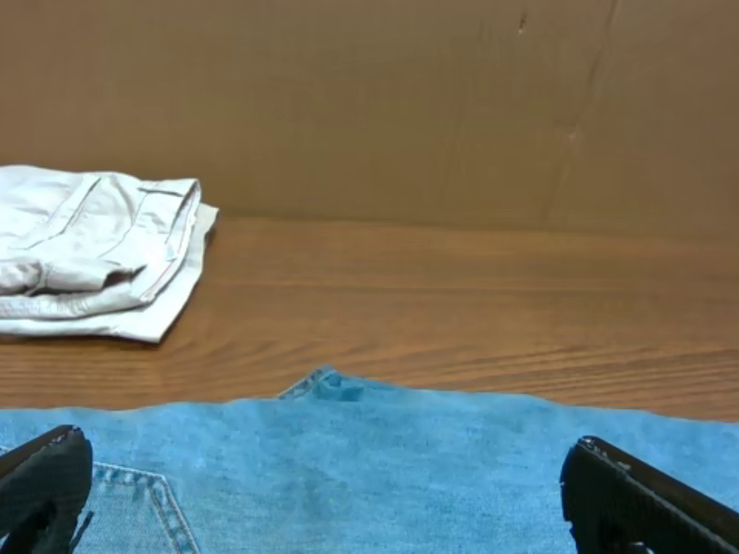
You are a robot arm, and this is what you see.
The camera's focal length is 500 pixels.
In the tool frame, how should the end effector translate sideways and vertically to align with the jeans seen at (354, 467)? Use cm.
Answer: It's 1.5cm right and 16.2cm down.
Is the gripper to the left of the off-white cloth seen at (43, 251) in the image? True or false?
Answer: false
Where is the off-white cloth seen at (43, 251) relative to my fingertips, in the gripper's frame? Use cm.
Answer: Go 24.2cm left, 9.1cm down and 31.4cm forward.
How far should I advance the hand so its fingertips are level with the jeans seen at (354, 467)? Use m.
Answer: Close to 0.149m.
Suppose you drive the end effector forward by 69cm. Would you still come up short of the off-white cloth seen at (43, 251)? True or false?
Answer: false
